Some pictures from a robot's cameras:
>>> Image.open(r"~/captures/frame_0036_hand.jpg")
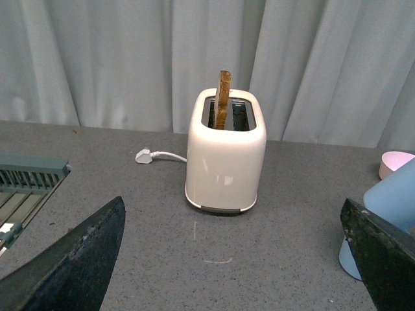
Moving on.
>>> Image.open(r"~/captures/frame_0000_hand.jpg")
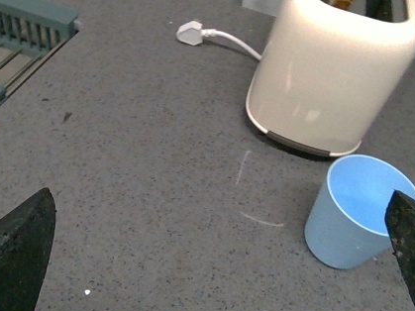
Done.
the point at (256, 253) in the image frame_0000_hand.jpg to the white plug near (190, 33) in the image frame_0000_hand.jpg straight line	332 millimetres.
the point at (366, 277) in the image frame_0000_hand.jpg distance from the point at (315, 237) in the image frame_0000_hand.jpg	65 millimetres.
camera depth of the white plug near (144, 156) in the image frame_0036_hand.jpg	599 millimetres.
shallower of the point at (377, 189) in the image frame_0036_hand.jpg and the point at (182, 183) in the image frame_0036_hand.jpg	The point at (377, 189) in the image frame_0036_hand.jpg.
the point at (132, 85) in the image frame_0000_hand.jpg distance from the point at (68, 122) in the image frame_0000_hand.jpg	100 millimetres.
